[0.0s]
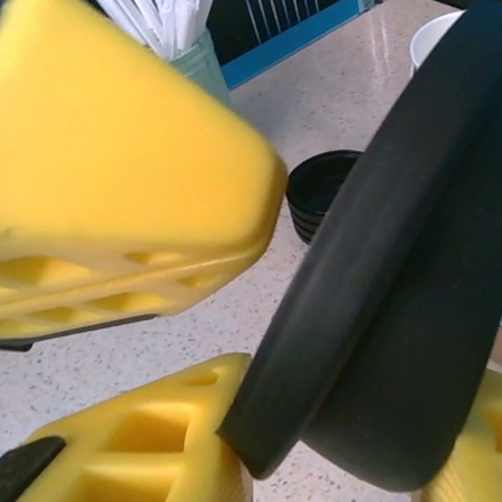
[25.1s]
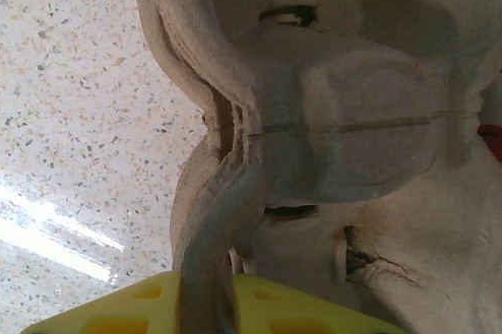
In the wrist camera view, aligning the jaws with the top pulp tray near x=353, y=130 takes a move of 3 centimetres right and 3 centimetres up.
